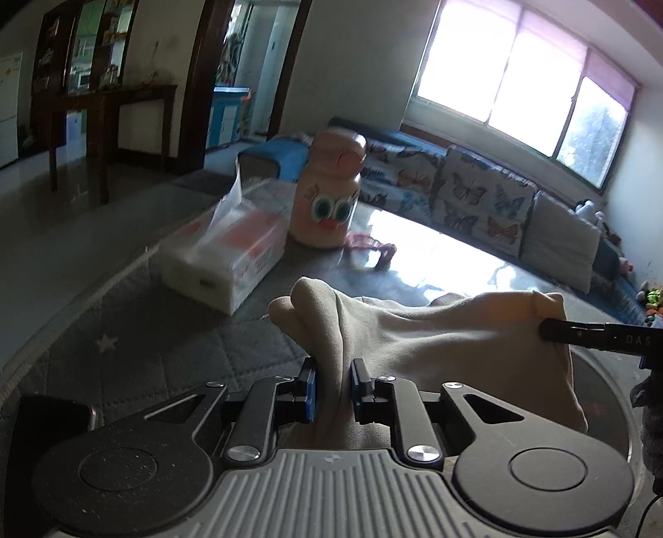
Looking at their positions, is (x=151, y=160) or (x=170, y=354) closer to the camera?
(x=170, y=354)

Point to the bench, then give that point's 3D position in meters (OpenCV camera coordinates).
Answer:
(174,344), at (-0.134, 0.044, 0.231)

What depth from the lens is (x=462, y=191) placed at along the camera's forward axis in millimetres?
1602

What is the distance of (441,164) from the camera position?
1.614 m

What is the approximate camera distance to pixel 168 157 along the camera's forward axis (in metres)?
2.151

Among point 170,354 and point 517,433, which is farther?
point 170,354

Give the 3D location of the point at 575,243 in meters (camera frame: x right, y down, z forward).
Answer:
(1.564, -0.313, 1.531)

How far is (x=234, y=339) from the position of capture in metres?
0.254

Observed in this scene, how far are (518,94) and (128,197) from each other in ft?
10.664

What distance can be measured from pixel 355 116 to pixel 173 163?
1557 mm

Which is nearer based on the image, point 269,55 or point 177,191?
point 177,191

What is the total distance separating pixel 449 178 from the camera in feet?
5.296

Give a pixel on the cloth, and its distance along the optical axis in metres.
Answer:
(447, 344), 0.203 metres

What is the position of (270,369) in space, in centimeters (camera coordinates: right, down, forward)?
(-5.2, 6.3, 24.1)

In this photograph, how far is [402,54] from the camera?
1.459m

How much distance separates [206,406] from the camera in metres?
0.076

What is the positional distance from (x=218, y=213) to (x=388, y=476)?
24.0 cm

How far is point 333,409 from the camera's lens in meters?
0.130

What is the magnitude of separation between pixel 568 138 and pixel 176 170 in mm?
3489
